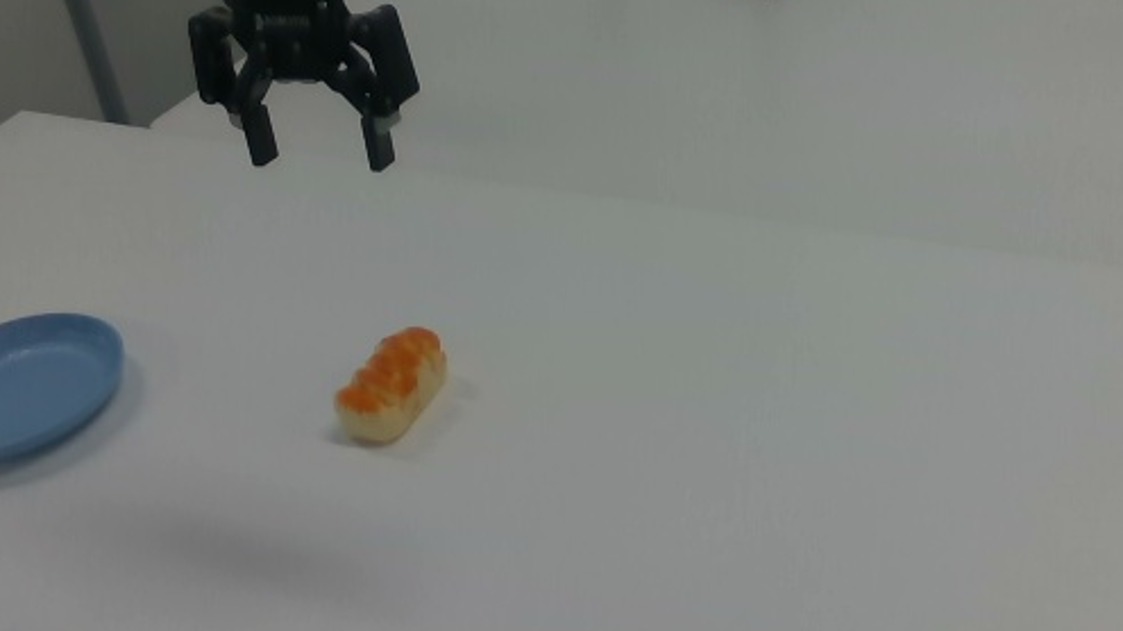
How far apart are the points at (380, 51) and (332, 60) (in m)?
0.039
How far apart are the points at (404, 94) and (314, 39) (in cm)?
6.5
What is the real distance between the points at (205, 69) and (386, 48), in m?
0.137
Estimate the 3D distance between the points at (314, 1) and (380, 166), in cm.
11.2
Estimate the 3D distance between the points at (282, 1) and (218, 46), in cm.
8.4
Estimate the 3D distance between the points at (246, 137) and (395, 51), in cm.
13.2
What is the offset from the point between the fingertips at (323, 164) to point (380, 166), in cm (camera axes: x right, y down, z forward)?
4.1, 0.3, -2.9
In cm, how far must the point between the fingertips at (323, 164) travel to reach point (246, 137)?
5.4
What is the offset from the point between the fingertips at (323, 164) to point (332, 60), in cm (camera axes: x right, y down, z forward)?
1.5, -6.1, -5.1
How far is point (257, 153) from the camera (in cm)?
91.3
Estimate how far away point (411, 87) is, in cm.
86.3
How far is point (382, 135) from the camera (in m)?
0.871
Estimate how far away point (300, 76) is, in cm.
87.0
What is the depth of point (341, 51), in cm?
86.8
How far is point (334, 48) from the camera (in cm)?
85.2
